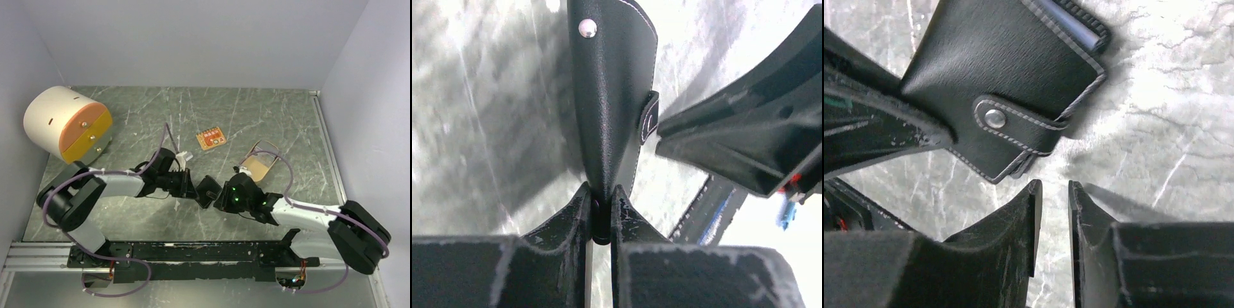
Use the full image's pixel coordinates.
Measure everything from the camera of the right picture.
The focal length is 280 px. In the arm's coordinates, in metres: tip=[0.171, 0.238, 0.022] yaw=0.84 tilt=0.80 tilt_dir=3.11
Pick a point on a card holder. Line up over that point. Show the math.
Card holder: at (1000, 78)
Going straight down, the gripper lands at: (1068, 179)
Offset right in the image ≈ -0.015 m
Offset up in the image ≈ 0.057 m
Image right, in the arm's axes = (cos(yaw), sin(yaw)) = (cos(0.84), sin(0.84)) = (0.667, 0.745)
Image up, in the arm's axes = (-sin(yaw), cos(yaw)) = (-0.745, 0.667)
Move = offset right × image right + offset up × image up = -0.015 × (0.667, 0.745) + 0.057 × (-0.745, 0.667) = (-0.052, 0.027) m
Target = tip + move = (0.171, 0.238) + (-0.052, 0.027) = (0.119, 0.265) m
Length of the move = √((-0.052)² + 0.027²) = 0.059 m
Lined up already (within 0.02 m)? 0.059 ≥ 0.02, so no
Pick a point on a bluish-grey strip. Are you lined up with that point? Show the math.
Bluish-grey strip: at (1071, 24)
Going straight down, the gripper lands at: (1068, 179)
Offset right in the image ≈ 0.017 m
Offset up in the image ≈ 0.078 m
Image right, in the arm's axes = (cos(yaw), sin(yaw)) = (cos(0.84), sin(0.84)) = (0.667, 0.745)
Image up, in the arm's axes = (-sin(yaw), cos(yaw)) = (-0.745, 0.667)
Move = offset right × image right + offset up × image up = 0.017 × (0.667, 0.745) + 0.078 × (-0.745, 0.667) = (-0.047, 0.065) m
Target = tip + move = (0.171, 0.238) + (-0.047, 0.065) = (0.124, 0.303) m
Length of the move = √((-0.047)² + 0.065²) = 0.080 m
Lined up (within 0.02 m)? 0.080 ≥ 0.02, so no
